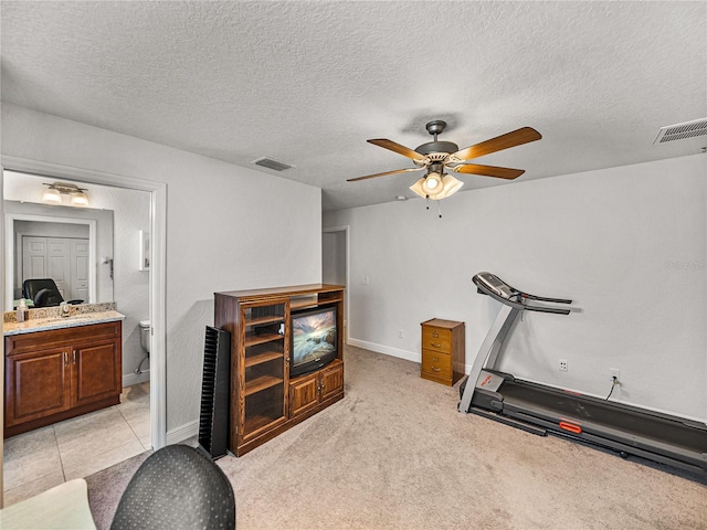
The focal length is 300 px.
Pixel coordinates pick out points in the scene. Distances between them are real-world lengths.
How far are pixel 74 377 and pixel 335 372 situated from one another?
7.97ft

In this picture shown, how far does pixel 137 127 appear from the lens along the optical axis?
208 centimetres

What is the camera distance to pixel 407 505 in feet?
6.13

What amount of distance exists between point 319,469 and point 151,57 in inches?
104

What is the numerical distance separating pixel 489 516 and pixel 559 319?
7.45 ft

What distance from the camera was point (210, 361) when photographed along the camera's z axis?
236 centimetres

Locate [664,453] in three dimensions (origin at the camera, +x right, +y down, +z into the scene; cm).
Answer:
(224, 136, 216)

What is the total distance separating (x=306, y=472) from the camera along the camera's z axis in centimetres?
214

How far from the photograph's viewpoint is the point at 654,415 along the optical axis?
8.44 feet

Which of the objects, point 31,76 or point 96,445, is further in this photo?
point 96,445

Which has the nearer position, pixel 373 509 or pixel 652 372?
pixel 373 509

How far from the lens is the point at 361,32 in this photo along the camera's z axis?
3.97 ft

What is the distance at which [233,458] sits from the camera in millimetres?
2295

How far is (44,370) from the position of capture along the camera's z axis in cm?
262

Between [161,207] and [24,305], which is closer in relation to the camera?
[161,207]

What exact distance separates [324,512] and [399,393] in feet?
5.68

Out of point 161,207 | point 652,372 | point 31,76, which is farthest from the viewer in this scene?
point 652,372

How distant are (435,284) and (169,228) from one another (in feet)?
10.7

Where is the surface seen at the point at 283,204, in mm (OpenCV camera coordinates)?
(-789, -677, 3369)

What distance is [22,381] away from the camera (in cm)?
251

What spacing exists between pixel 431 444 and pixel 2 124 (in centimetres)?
360

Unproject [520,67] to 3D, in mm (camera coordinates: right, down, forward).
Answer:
(799, -941, 1430)

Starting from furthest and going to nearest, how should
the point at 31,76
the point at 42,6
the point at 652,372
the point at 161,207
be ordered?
the point at 652,372
the point at 161,207
the point at 31,76
the point at 42,6
